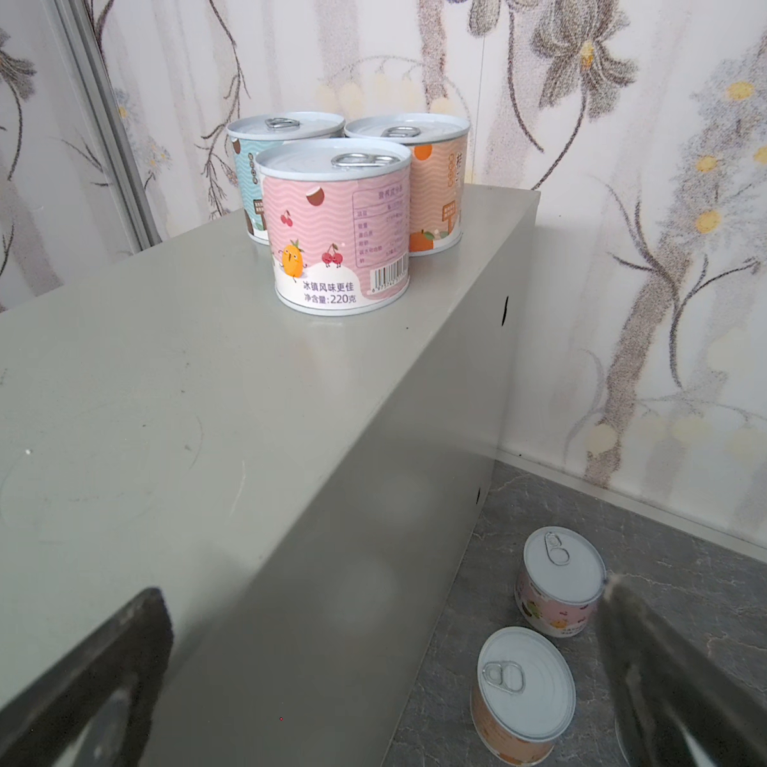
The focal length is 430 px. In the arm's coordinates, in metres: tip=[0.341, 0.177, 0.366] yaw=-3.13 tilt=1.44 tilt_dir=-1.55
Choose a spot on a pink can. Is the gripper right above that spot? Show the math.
Pink can: at (559, 587)
Going straight down, the gripper lands at: (378, 642)
Offset right in the picture ≈ 0.159 m
Offset up in the picture ≈ 0.178 m
Picture right, in the arm's axes = (cos(yaw), sin(yaw)) = (cos(-3.13), sin(-3.13)) = (-1.000, -0.012)
Picture up, in the arm's axes = (-sin(yaw), cos(yaw)) = (0.012, -1.000)
Move = offset right · picture right + offset up · picture up = 0.159 · (-1.000, -0.012) + 0.178 · (0.012, -1.000) = (-0.157, -0.180) m
Target = tip + move = (0.341, 0.177) + (-0.157, -0.180) = (0.184, -0.003) m
Length of the move = √((-0.157)² + (-0.180)²) = 0.239 m
Lined up (within 0.02 m)? 0.239 ≥ 0.02, so no
